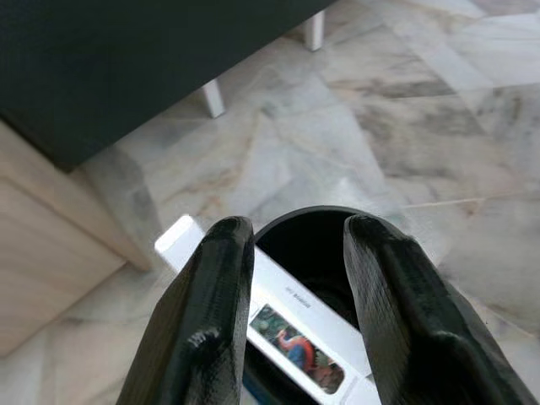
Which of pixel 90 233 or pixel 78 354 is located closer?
pixel 90 233

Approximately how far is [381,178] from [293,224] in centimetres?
43.4

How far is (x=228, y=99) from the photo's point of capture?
3.321 feet

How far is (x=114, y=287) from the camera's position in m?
0.80

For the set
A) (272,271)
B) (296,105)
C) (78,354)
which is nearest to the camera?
(272,271)

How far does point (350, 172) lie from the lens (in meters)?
0.89

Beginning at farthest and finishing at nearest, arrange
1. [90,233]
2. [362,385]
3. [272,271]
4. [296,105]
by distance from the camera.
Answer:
[296,105]
[90,233]
[272,271]
[362,385]

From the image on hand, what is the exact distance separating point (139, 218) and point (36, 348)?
357mm

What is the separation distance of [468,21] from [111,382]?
1.45 meters

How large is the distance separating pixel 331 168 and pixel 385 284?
84.2 cm

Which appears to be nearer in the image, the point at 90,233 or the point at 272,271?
the point at 272,271

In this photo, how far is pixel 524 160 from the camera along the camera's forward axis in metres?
0.88

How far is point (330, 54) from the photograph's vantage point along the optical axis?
1.08 m

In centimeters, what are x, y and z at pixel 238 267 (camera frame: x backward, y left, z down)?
(-6.9, 0.6, 1.3)

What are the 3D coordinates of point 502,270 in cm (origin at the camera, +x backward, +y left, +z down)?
(-77.4, -53.1, 15.7)

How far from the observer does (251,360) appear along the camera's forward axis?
0.44 m

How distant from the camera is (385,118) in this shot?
0.96m

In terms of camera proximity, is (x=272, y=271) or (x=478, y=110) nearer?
(x=272, y=271)

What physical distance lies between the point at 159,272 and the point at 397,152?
0.68m

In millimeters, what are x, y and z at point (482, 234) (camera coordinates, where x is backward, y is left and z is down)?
(-807, -505, 79)

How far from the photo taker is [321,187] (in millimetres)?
868

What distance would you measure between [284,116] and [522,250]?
0.68 m

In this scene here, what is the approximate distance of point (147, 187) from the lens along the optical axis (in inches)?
35.05
